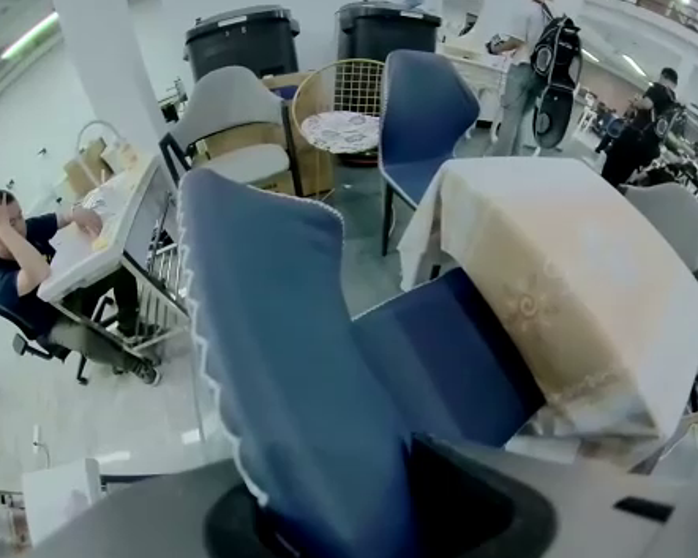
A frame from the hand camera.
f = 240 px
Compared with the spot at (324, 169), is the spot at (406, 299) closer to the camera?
Yes.
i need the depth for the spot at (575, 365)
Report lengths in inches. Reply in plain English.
10.0 in from the camera.
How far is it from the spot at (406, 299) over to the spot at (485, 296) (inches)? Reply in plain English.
It's about 6.9 in.
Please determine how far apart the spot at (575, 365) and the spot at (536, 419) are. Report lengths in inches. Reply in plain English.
The distance is about 7.6 in.
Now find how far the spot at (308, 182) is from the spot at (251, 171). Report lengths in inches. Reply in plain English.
roughly 23.6 in
